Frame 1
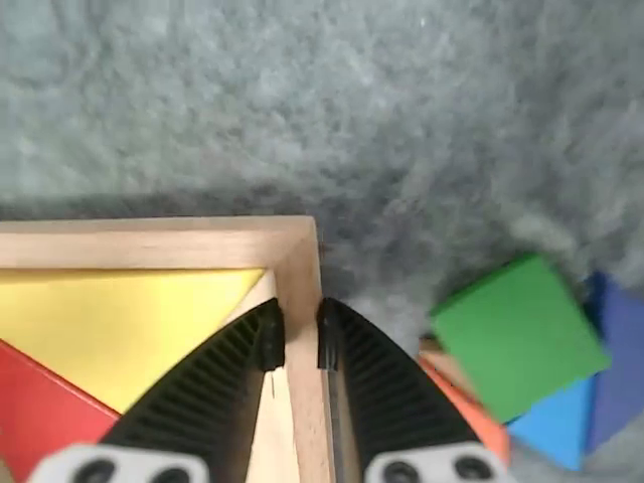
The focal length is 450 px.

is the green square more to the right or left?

right

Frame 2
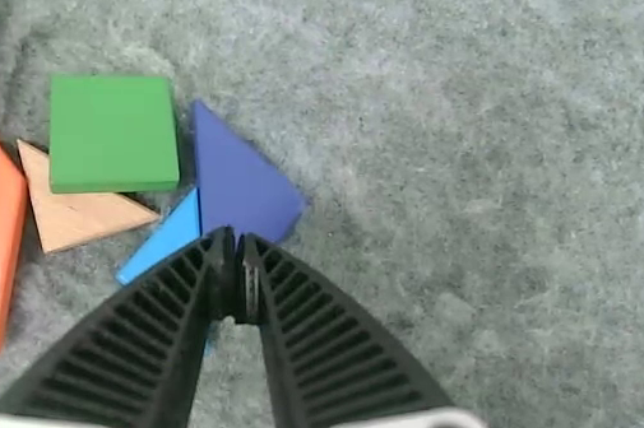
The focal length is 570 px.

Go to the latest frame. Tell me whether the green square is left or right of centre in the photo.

left

